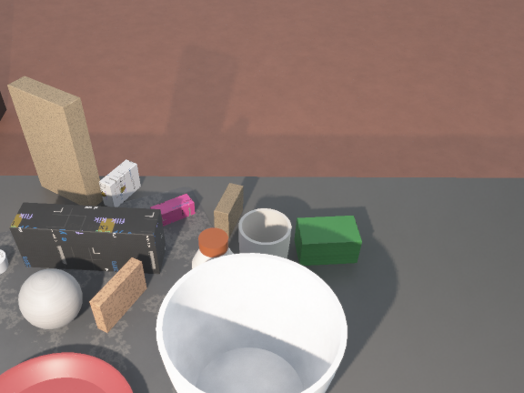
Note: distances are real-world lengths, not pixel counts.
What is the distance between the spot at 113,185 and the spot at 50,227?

Approx. 12.8 centimetres

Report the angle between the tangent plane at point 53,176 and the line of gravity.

Approx. 0°

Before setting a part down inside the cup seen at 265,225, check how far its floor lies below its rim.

Approx. 5.4 centimetres

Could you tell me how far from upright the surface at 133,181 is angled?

Approx. 0°

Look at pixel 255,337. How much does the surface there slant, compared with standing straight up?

Approx. 12°

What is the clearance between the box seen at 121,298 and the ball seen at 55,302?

Approx. 1.8 centimetres

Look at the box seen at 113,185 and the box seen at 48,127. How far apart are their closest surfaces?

Approx. 0.7 centimetres

